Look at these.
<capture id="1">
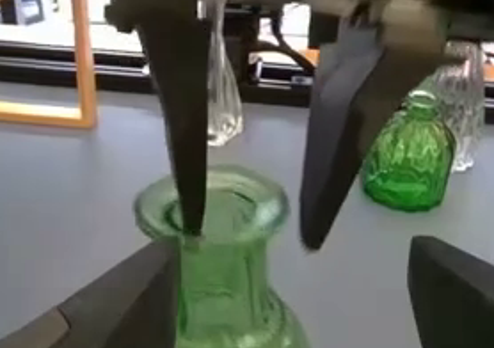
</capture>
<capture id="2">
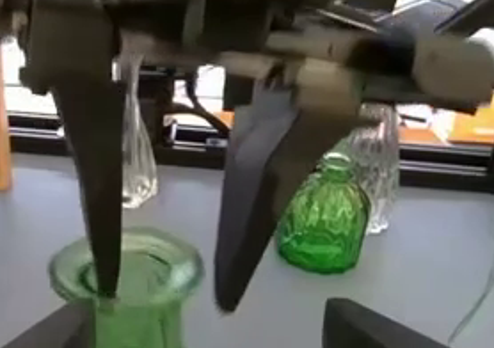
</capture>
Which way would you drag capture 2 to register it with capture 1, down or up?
up
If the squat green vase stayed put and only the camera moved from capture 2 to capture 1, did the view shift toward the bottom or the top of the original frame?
the bottom
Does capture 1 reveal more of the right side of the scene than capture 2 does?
no
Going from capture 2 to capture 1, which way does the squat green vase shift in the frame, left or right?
right
